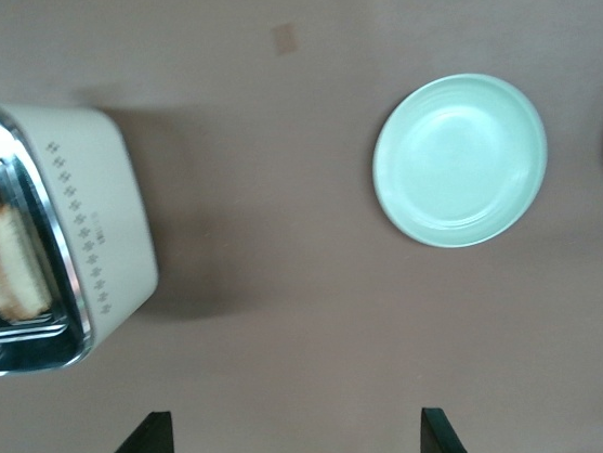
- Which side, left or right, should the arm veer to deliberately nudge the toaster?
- Left.
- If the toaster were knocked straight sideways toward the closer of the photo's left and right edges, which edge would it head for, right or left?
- Left.
